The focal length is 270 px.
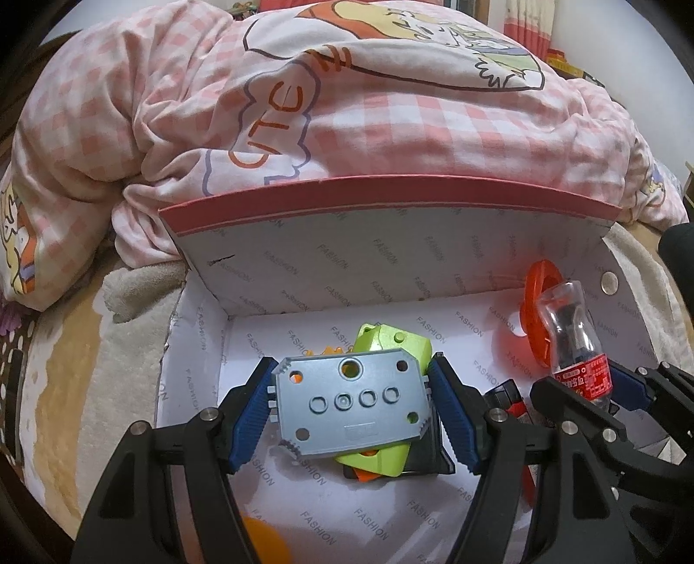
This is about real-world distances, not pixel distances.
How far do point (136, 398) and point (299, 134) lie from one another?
0.709 feet

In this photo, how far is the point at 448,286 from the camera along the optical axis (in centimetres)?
16.1

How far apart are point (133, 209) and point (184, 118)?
3.55 inches

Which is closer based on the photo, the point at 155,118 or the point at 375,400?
the point at 375,400

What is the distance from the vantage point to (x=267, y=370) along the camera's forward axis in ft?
0.33

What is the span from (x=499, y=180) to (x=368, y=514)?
0.553ft

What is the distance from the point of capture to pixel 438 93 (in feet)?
0.48

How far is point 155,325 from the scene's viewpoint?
0.509 feet

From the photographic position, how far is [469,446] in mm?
65

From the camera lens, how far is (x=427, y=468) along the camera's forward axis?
0.10m

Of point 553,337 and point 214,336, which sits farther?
point 214,336

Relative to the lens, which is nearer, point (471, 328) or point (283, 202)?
point (283, 202)

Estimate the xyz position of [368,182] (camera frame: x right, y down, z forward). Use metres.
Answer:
(0.006, -0.041, 0.096)

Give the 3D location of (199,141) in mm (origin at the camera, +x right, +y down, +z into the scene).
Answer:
(-118, -115, 156)

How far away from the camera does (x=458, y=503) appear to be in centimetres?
9.6

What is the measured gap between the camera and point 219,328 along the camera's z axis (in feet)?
0.47

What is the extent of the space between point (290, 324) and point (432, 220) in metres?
0.10

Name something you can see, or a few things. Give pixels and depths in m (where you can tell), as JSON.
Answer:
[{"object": "pink checked quilt", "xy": [347, 108], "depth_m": 0.151}, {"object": "lime-green toy", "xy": [390, 342]}, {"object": "orange ball", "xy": [264, 542]}]
